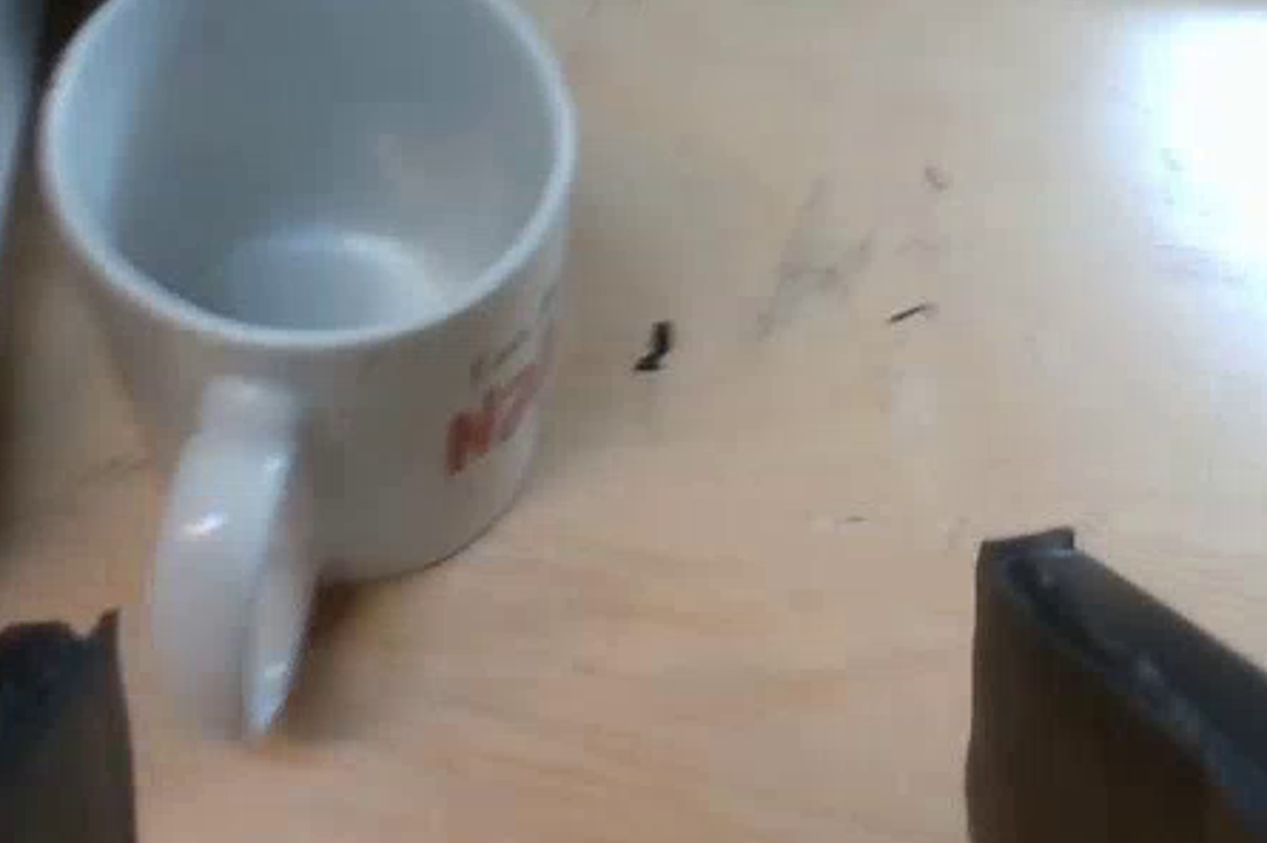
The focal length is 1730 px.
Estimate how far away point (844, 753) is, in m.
0.320
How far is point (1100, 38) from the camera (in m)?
0.411
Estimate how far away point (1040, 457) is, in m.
0.353
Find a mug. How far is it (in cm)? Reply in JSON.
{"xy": [308, 135], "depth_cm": 32.5}
